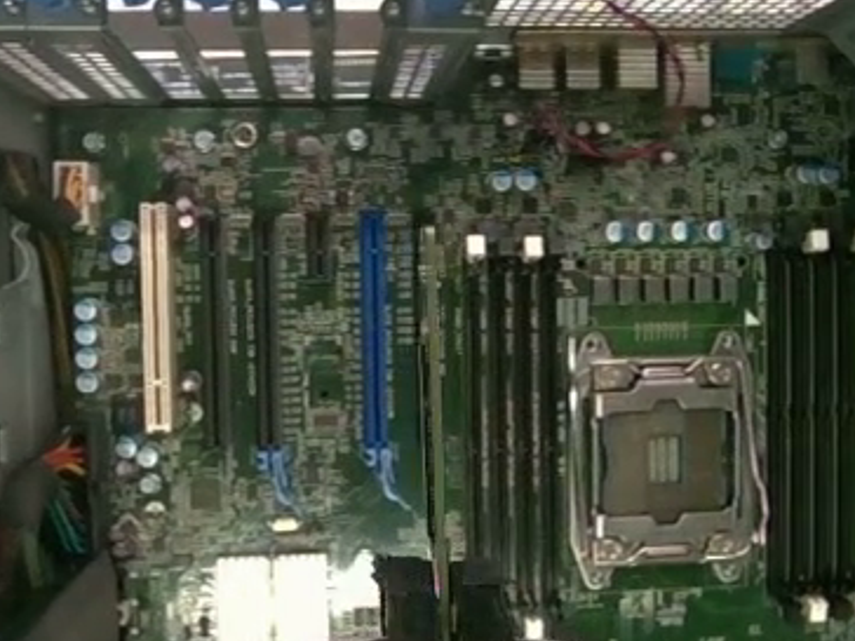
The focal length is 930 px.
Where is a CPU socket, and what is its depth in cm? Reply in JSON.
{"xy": [665, 468], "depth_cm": 37.4}
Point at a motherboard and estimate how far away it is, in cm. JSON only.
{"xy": [534, 327], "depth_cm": 36.9}
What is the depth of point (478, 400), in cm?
36.9
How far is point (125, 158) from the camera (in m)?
0.357
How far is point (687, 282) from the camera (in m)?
0.370
